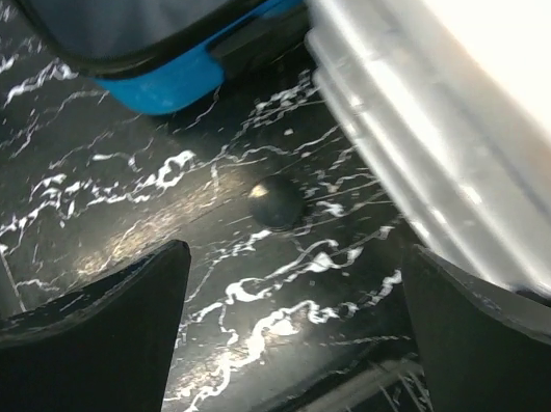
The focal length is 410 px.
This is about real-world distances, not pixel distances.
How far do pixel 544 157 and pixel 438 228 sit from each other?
167mm

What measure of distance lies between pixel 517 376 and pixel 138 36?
1.325 ft

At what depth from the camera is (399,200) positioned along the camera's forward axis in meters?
0.340

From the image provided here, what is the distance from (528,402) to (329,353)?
0.283 metres

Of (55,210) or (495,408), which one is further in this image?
(55,210)

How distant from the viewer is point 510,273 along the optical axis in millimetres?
224

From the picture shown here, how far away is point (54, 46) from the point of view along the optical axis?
0.930 ft

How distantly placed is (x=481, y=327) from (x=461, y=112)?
11.7 cm

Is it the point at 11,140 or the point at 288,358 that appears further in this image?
the point at 11,140

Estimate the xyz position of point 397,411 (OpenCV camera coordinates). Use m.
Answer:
(0.098, 0.164, 0.319)

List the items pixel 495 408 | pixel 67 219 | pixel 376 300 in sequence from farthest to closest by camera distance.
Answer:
1. pixel 67 219
2. pixel 376 300
3. pixel 495 408

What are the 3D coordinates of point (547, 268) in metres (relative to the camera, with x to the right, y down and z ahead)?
(0.130, 0.030, 0.187)

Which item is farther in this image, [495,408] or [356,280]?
[356,280]

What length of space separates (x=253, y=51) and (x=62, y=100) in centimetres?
21.8

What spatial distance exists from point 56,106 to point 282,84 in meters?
0.226

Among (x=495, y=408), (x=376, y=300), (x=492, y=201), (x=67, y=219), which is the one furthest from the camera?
(x=67, y=219)

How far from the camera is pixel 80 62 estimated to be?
0.276 metres

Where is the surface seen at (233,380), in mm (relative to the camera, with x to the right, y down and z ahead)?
(-35, 146, 342)

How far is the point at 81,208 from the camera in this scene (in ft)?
1.277

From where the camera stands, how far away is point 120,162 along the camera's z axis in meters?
0.392

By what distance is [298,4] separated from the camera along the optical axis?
0.294 metres

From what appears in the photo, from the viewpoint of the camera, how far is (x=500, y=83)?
131 millimetres

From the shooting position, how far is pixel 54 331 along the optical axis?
75mm
